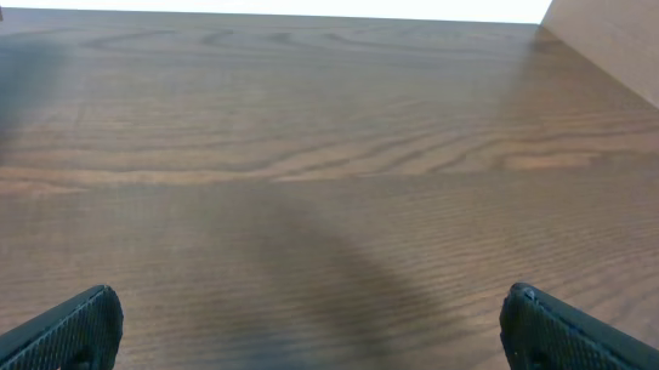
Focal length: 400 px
Tell me how far into the scene the point at <647, 238> sits, measured from the camera. Answer in cm. Spell it out. -> Thirty-four centimetres
At what distance from the camera does the point at <442, 363> appear (cm)? Spell it out. -> Twenty-four centimetres
From this vantage point, how far off is the point at <202, 155> (cm)? Spell it out. -> Thirty-three centimetres
i need the depth for the point at <467, 289>
Answer in cm. Spell it out. -> Twenty-eight centimetres
